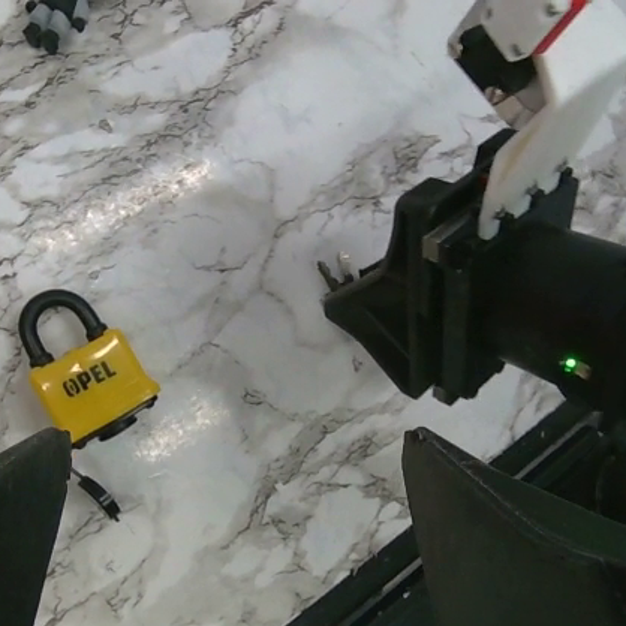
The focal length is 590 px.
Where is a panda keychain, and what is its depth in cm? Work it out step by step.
Location: (38, 36)
Edges: (26, 27), (84, 27)
Size in the image = 84 − 26 = 58 px
Physical size ≈ 2.5 cm
Depth = focal length × physical size / size in the image = 590 × 2.5 / 58 = 25.4 cm
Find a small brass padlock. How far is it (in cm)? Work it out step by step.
Location: (92, 390)
Edges: (32, 298), (123, 430)
Size in the image = √((123 − 32)² + (430 − 298)²) = 160 px
Physical size ≈ 6.8 cm
Depth = focal length × physical size / size in the image = 590 × 6.8 / 160 = 25.1 cm
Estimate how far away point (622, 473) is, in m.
0.417
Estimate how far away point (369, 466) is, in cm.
34.7
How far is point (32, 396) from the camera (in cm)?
26.2
